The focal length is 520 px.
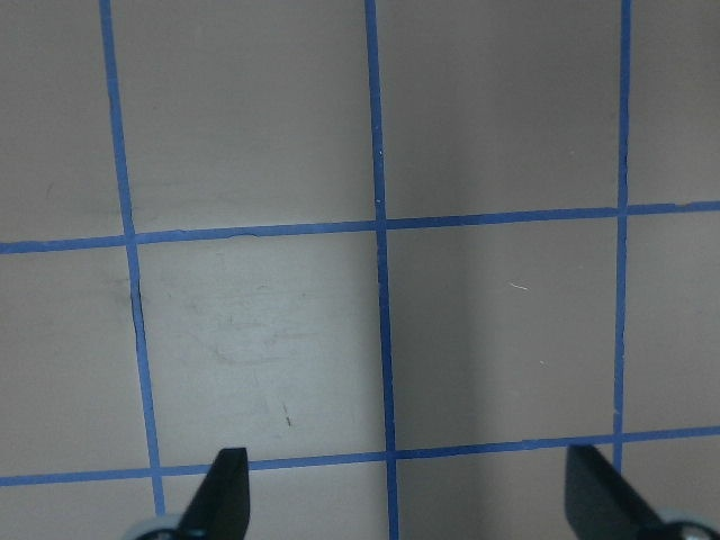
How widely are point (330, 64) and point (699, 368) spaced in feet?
1.598

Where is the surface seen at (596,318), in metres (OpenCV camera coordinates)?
(0.239, 0.048, 0.533)

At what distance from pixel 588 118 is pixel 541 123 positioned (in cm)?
4.7

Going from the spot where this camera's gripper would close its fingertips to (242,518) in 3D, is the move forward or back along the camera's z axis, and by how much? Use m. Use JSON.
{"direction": "back", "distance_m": 0.021}

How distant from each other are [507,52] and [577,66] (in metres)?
0.069

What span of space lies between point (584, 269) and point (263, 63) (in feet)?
1.217

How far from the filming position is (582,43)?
496mm

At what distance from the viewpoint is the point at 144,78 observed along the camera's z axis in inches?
18.95

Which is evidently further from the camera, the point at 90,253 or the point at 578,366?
the point at 578,366

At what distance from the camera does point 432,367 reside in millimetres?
532

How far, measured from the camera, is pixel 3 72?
474 mm

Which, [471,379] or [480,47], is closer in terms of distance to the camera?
[480,47]

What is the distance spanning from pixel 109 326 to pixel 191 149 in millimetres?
191

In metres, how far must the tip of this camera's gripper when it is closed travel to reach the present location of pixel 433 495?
0.433

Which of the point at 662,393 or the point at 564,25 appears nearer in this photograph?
the point at 564,25

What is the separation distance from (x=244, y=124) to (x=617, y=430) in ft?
1.613

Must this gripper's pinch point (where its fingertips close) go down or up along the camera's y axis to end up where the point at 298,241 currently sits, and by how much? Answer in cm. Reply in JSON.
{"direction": "up", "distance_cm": 8.7}

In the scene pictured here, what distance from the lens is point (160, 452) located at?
530 millimetres

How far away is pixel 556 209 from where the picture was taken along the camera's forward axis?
1.695 feet

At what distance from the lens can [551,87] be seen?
0.500 metres

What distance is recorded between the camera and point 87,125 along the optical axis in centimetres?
48.4

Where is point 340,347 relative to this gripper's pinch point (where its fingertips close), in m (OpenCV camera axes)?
(-0.035, 0.018, 0.364)

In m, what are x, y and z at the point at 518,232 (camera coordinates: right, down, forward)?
(0.154, -0.039, 0.518)

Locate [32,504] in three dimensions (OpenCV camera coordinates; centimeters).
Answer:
(-33.8, 23.8, 53.0)

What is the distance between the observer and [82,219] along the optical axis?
496 millimetres
